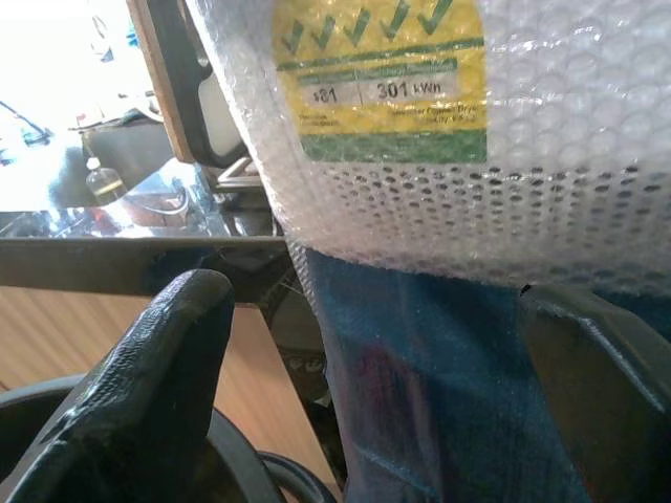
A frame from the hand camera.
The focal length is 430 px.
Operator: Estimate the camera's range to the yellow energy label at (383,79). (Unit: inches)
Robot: around 5.9 inches
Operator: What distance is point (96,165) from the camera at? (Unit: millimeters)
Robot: around 986 millimeters
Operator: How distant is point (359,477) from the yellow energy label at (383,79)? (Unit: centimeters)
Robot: around 39.1 centimeters
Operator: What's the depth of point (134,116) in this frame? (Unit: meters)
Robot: around 1.030 meters
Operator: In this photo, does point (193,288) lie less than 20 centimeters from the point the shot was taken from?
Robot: yes
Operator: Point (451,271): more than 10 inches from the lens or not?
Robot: no
